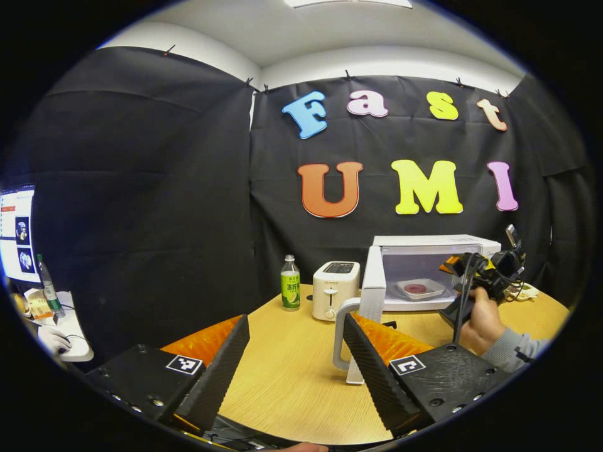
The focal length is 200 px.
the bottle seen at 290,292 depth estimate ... 563 millimetres.
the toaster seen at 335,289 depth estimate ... 485 millimetres.
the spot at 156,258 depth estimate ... 601 millimetres.
